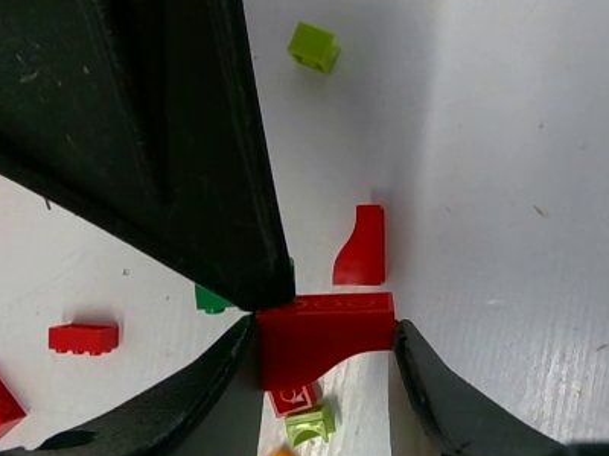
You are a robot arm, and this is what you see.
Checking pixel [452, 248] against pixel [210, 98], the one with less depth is pixel [210, 98].
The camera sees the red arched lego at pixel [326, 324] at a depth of 13.6 cm.
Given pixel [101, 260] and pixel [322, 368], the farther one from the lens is pixel [101, 260].
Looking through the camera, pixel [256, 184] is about 12.3 cm away.
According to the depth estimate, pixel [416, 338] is 12.6 cm from the camera.
